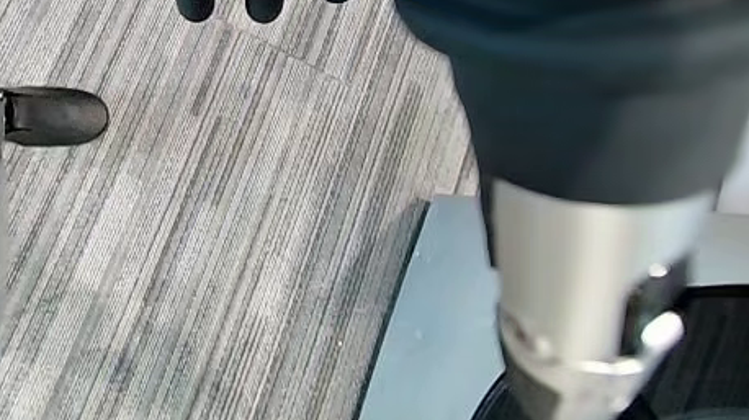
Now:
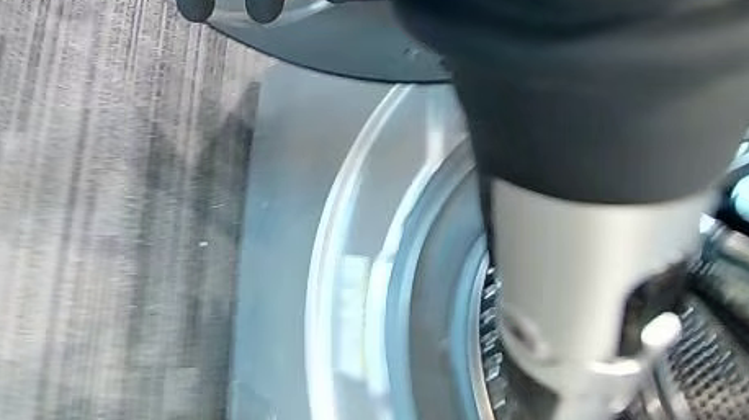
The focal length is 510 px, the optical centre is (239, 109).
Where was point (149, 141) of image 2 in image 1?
[315, 234]
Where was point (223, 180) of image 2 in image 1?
[370, 287]
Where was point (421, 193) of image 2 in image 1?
[618, 416]
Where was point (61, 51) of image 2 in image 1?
[261, 138]
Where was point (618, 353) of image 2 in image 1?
on the gripper
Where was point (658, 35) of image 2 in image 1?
on the gripper
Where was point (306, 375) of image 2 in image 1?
out of view
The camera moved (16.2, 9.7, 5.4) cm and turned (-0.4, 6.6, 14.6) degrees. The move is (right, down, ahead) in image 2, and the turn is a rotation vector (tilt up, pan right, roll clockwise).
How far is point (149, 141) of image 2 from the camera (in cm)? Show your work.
Match in image 1: (315, 234)
Lens distortion: small
Corrected for the turn = (315, 234) rotated by (0.4, -6.6, -14.6) degrees = (284, 213)
Parallax in x = 284 - 149 = 135 px
Pixels from centre = 284 - 239 = 45 px
Depth = (focal length * move right - pixels from centre * move ahead) / parallax = (510 * 16.2 - 45 * 5.4) / 135 = (8262 - 243) / 135 = 8019 / 135 = 59.4 cm
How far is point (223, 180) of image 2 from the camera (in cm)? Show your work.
Match in image 1: (370, 287)
Lens distortion: small
Corrected for the turn = (370, 287) rotated by (0.4, -6.6, -14.6) degrees = (348, 248)
Parallax in x = 348 - 223 = 125 px
Pixels from centre = 348 - 239 = 109 px
Depth = (focal length * move right - pixels from centre * move ahead) / parallax = (510 * 16.2 - 109 * 5.4) / 125 = (8262 - 588.6) / 125 = 7673.4 / 125 = 61.4 cm
